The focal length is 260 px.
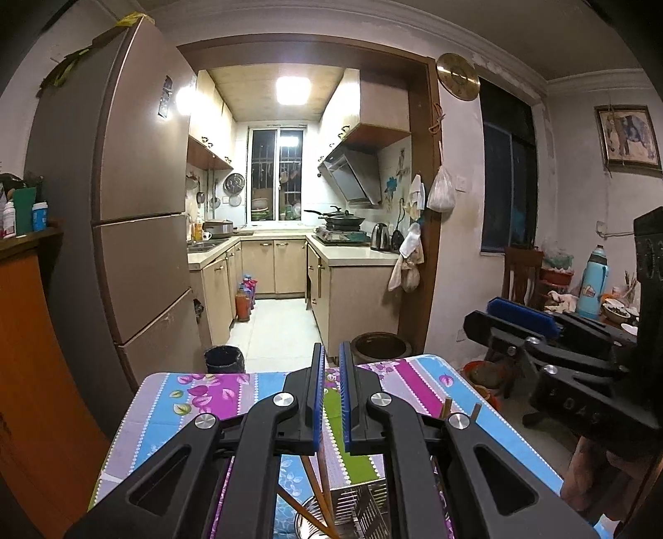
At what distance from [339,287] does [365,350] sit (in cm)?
44.7

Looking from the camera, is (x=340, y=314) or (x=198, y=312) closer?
(x=198, y=312)

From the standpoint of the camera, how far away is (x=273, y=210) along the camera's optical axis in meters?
3.304

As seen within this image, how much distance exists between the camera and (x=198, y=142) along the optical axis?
154.8 centimetres

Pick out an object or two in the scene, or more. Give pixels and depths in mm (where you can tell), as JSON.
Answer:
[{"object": "small table", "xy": [174, 398], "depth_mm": 428}, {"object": "blue flask", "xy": [594, 276]}]

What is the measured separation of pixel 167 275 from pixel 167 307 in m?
0.117

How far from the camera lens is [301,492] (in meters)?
0.274

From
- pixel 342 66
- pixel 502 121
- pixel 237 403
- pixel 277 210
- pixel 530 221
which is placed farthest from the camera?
pixel 277 210

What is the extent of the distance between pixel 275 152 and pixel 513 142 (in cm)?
281.7

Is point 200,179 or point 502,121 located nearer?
point 502,121

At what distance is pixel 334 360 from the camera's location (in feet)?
5.939

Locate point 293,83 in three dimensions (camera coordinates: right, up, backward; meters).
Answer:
(-0.341, 1.836, -1.812)

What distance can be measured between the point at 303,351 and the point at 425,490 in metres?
2.016

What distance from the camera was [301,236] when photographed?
2891 millimetres

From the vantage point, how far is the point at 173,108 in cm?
66.8

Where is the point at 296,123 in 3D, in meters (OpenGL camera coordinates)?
(-0.455, 2.115, -2.920)

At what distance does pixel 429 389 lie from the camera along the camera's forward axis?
0.505 metres

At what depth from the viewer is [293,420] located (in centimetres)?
6.8
